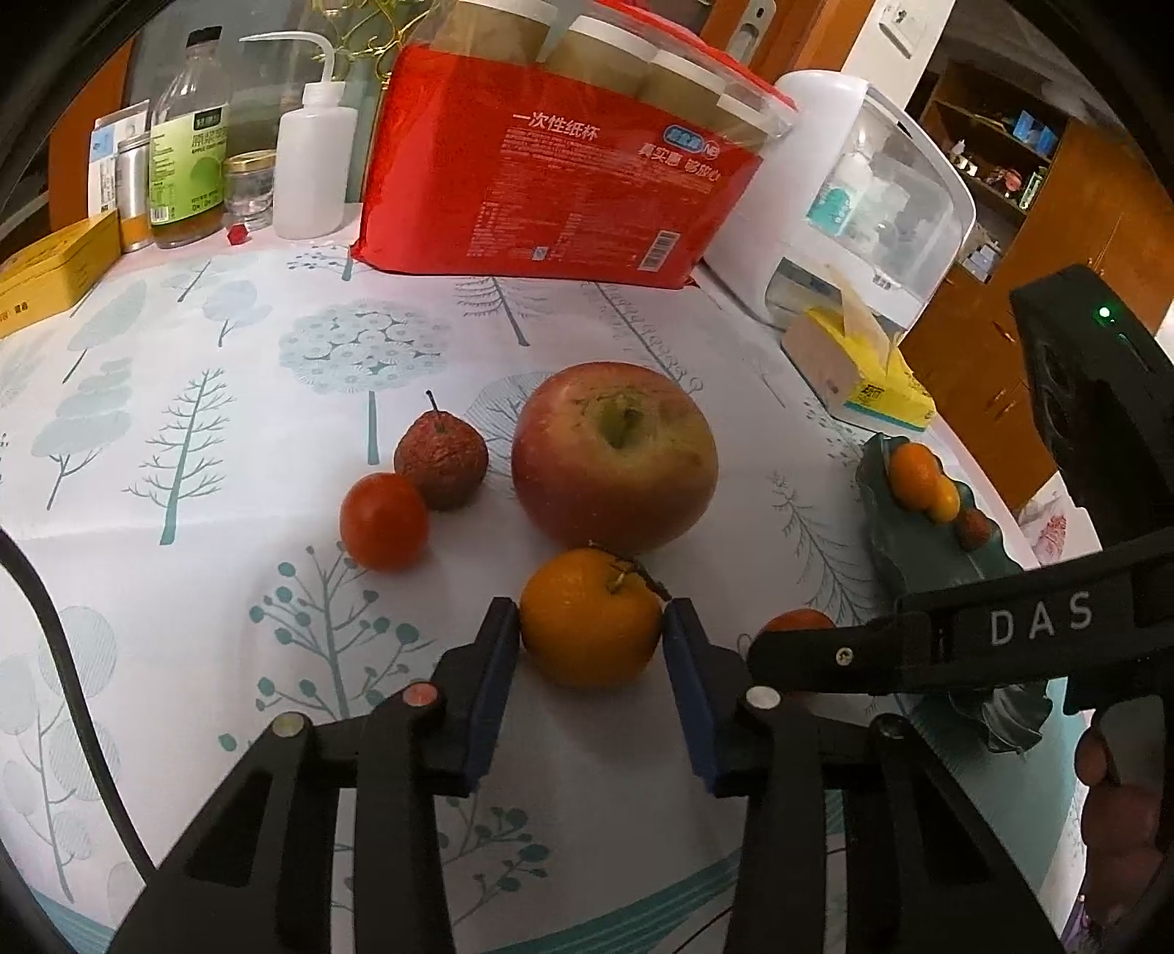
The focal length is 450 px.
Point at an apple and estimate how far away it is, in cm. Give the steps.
Pixel: (613, 461)
Edges: (513, 443), (717, 472)
Size in pixels = √((717 - 513)² + (472 - 443)²) = 206 px
Real size ≈ 6.1 cm
Distance from the camera = focal length × real size / size in pixels = 450 × 6.1 / 206 = 13.3 cm
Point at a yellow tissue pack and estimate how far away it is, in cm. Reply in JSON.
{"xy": [845, 356], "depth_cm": 29.6}
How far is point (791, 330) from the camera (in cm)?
35.4
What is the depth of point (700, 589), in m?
0.17
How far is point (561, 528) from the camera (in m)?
0.13
